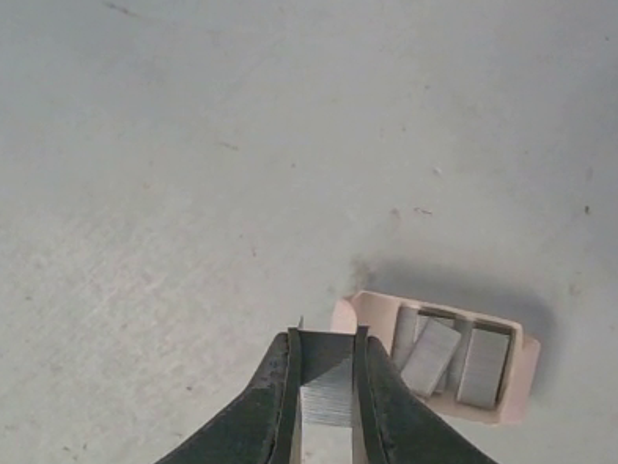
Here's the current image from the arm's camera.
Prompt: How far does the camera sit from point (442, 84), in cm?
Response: 21.8 cm.

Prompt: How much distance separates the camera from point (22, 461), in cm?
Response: 27.7 cm.

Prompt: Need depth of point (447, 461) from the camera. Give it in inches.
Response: 3.1 in.

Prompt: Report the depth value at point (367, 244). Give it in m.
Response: 0.231 m.

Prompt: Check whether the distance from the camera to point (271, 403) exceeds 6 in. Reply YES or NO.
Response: NO.

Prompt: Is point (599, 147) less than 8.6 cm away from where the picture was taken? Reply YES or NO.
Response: NO.

